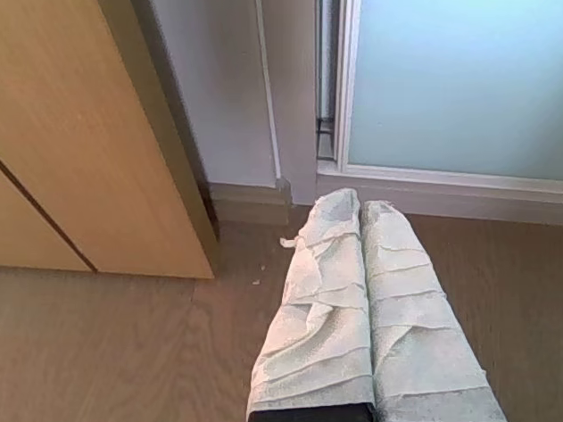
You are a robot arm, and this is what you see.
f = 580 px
### In terms of distance from the camera, does the spot at 28,230 exceed the spot at 38,293? True or false?
false

### what depth is the spot at 212,151 at
0.654 meters

### Which is at a greater distance from the camera, the spot at 138,111 or the spot at 322,9?
the spot at 322,9

### Depth of the spot at 527,103 from the viewer?
0.573 meters

### Camera-to-spot at 455,129 range?
0.623 meters

